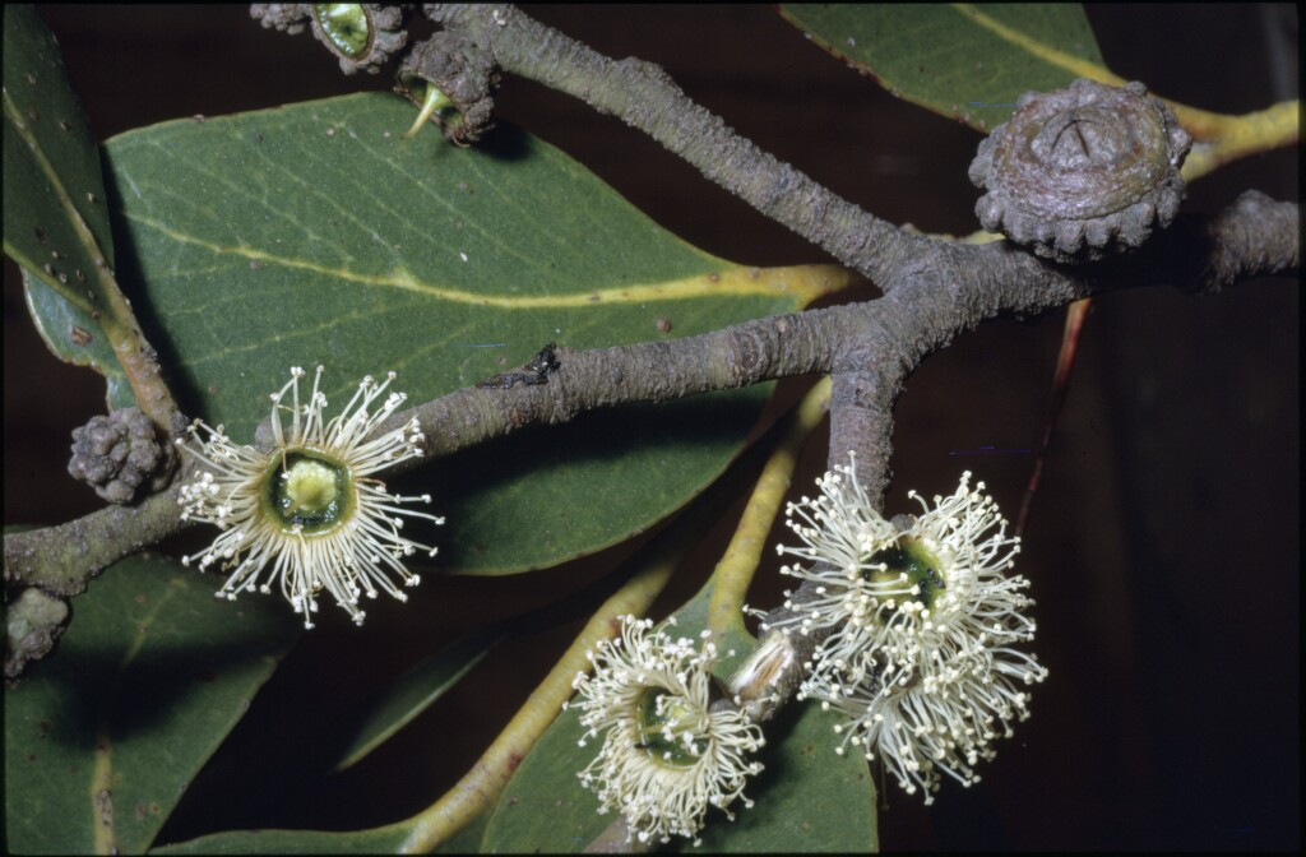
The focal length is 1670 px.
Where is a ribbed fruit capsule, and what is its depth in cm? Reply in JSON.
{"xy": [1083, 171], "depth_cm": 14.6}
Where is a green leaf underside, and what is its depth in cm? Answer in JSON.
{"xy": [430, 313], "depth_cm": 16.2}
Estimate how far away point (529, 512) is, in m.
0.165
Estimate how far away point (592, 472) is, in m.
0.167
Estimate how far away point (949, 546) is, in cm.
14.7
